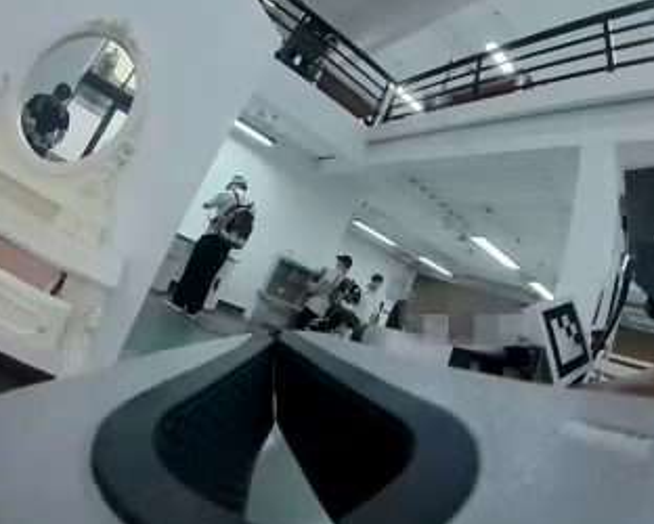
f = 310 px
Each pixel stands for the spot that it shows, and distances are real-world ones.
The segment joining pixel (554, 200) and pixel (212, 185) has a length of 3.93 metres.
The segment joining pixel (128, 42) and pixel (470, 30) has a length of 4.72 metres.
The segment joining pixel (139, 49) and pixel (334, 76) has a length of 2.80 metres.
Of pixel (554, 200) and pixel (128, 42), the one nearer the lens is pixel (128, 42).
Looking through the camera, pixel (334, 76) is about 3.27 metres away.
Of pixel (139, 49) and pixel (539, 202), the one farther from the camera is pixel (539, 202).
The scene depth at pixel (470, 30) is 3.66 metres.
